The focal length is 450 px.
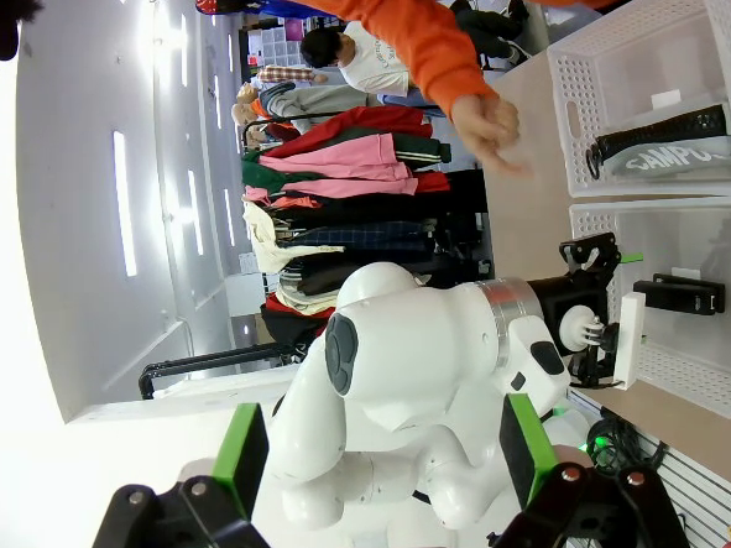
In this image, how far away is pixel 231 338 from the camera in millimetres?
5221

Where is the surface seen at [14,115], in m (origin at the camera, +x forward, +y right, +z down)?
(1.542, -1.645, -0.741)

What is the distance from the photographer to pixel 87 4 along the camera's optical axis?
223.5 centimetres

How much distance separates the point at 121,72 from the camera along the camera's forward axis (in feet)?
9.612

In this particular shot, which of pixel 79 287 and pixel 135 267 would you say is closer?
pixel 79 287

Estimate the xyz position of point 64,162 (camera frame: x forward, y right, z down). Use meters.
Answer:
(2.110, -1.719, -0.638)

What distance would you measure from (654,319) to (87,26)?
335.2cm

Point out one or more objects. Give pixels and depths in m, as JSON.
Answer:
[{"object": "grey pouch", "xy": [668, 149], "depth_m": 0.365}]

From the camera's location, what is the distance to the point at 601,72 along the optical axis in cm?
52.1

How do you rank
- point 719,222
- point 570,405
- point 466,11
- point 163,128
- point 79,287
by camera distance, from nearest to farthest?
point 719,222 → point 570,405 → point 466,11 → point 79,287 → point 163,128

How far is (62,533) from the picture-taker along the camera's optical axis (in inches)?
48.45

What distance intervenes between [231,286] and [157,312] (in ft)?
6.227

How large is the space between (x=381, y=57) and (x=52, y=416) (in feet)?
7.633

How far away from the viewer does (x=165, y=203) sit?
12.376 feet

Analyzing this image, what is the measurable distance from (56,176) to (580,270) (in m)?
2.540

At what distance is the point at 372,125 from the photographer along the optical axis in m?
1.853

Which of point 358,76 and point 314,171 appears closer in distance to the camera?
point 314,171

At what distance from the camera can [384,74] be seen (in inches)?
78.85
